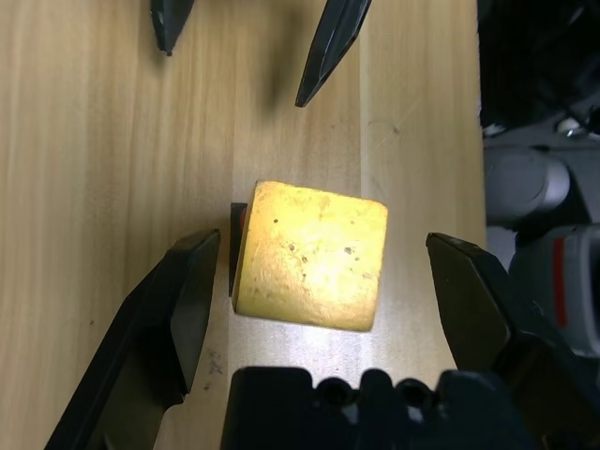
the yellow block at 311,253 width (real):
38 mm
the yellow block at 311,253 observed depth:
98 mm
